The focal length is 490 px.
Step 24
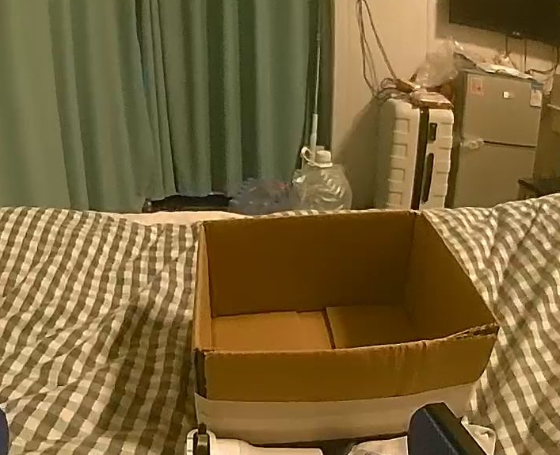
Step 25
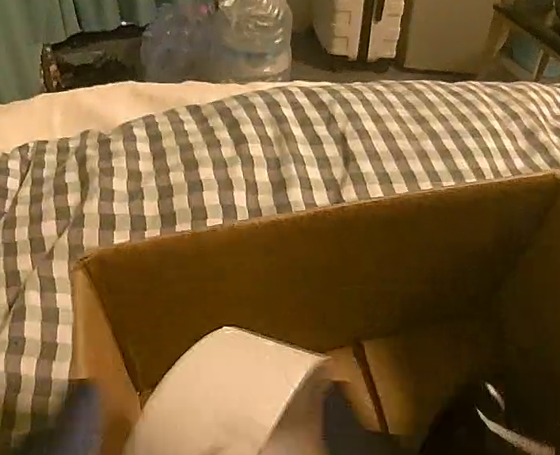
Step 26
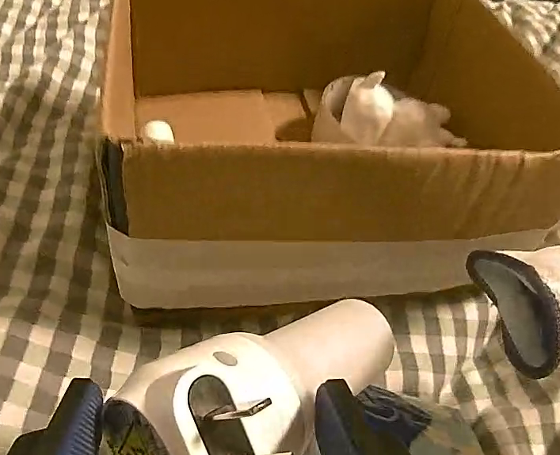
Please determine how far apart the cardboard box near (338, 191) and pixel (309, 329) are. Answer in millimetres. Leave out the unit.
48
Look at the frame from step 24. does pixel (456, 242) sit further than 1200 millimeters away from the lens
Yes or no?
no
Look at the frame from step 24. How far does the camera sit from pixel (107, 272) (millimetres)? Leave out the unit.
544
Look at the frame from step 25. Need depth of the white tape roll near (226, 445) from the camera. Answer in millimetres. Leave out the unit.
100
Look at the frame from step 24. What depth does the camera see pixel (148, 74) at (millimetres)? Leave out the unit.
2248
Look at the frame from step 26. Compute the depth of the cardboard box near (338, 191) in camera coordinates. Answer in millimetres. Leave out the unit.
163
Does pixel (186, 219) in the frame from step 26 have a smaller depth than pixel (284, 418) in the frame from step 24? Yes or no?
yes
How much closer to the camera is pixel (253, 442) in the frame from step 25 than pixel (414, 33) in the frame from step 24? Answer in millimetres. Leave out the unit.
2096
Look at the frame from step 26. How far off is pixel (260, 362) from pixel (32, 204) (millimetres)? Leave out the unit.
176
